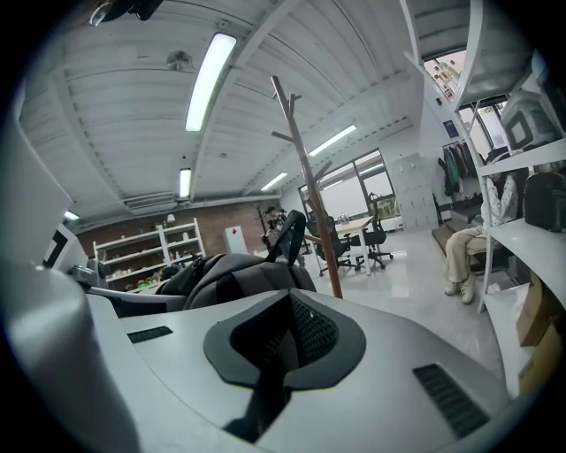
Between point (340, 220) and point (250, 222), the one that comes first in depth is point (340, 220).
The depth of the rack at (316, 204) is 1.4 feet.
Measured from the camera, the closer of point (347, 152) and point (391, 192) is point (391, 192).
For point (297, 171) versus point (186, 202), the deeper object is point (297, 171).
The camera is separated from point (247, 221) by 15.6 feet.
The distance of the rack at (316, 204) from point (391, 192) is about 13.3 feet.
